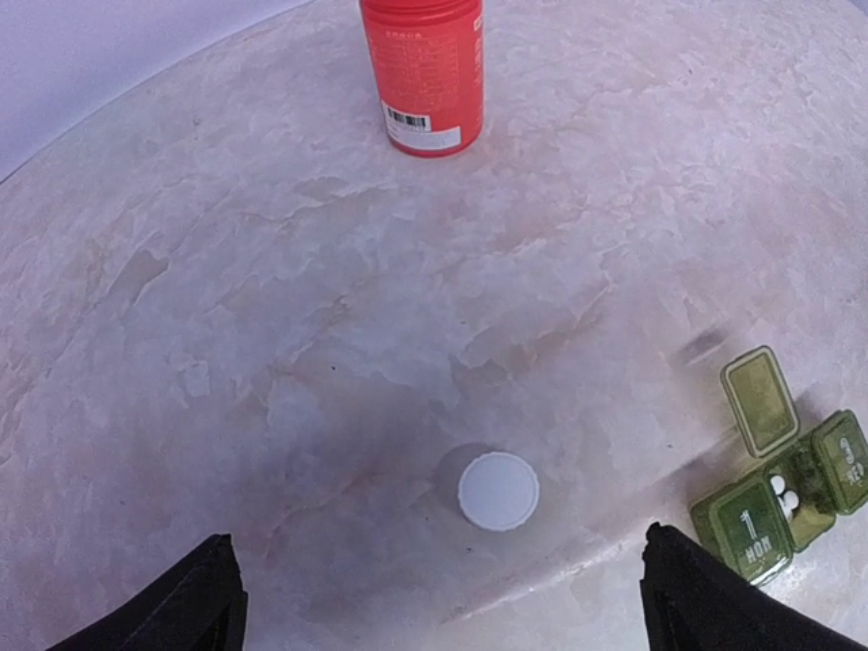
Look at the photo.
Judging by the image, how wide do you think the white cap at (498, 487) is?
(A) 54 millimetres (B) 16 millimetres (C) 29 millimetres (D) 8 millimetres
C
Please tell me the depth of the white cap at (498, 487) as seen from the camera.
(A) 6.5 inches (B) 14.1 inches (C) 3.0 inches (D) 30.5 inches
A
